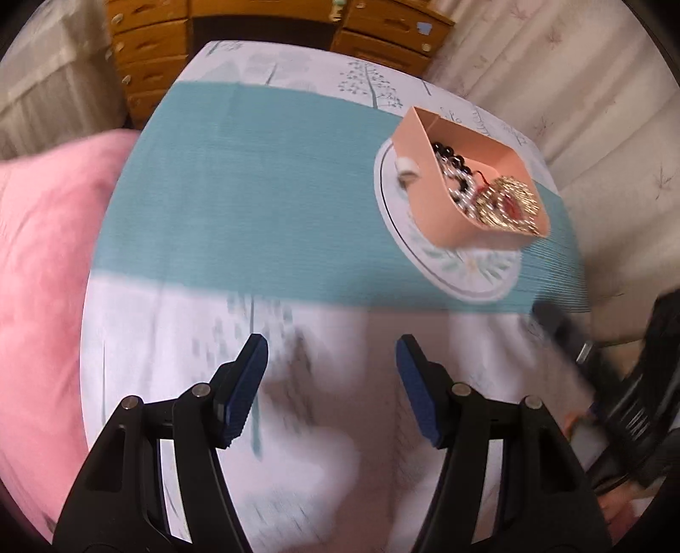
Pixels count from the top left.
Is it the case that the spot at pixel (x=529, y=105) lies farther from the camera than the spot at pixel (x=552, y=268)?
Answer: Yes.
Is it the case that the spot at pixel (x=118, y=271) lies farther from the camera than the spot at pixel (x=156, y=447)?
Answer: Yes.
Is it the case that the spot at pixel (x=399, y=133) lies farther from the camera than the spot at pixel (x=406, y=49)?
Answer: No.
